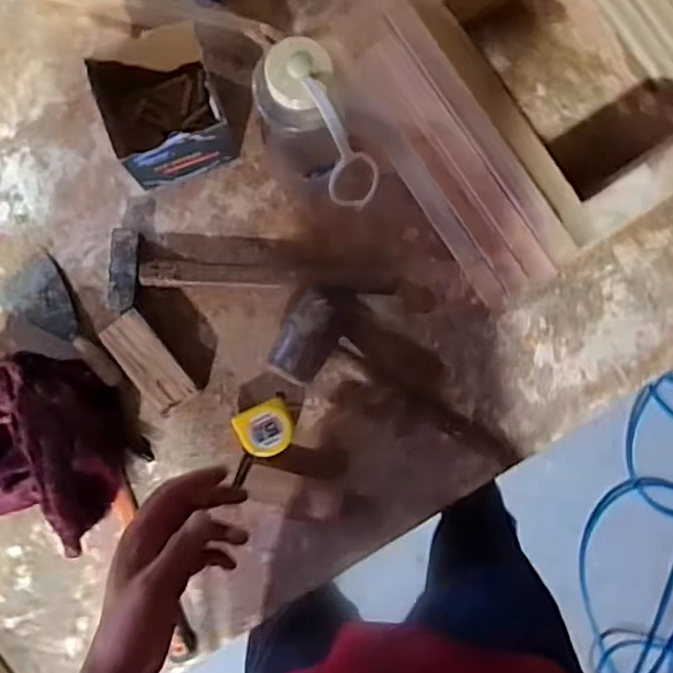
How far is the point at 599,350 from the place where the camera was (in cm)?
84.7

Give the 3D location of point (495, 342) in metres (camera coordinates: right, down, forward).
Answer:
(0.205, 0.007, 0.840)

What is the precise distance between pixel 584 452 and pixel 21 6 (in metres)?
1.432

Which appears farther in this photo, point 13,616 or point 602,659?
point 602,659

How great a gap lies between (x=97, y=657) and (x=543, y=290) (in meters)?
0.657

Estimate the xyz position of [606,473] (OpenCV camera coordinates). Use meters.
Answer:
(0.656, 0.332, 1.583)

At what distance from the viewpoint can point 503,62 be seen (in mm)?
888

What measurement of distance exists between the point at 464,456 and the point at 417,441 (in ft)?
0.207

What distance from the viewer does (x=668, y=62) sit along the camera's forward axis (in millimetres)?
869

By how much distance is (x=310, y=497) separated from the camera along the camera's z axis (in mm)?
796

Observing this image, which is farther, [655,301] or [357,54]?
[655,301]

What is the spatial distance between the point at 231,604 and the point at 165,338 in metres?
0.335

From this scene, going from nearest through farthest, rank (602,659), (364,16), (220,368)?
(364,16)
(220,368)
(602,659)

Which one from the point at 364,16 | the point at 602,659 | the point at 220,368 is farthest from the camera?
the point at 602,659

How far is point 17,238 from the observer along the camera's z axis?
2.742ft

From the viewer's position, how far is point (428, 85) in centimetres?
71.8

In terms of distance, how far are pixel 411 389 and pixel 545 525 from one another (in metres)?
0.906

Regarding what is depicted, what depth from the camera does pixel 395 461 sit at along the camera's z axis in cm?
80.5

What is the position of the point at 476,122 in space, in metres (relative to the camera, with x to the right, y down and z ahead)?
(0.154, -0.235, 0.716)

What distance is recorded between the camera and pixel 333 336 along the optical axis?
773 millimetres

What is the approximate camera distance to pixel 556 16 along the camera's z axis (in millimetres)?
899

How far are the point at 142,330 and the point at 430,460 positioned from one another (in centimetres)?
39.7
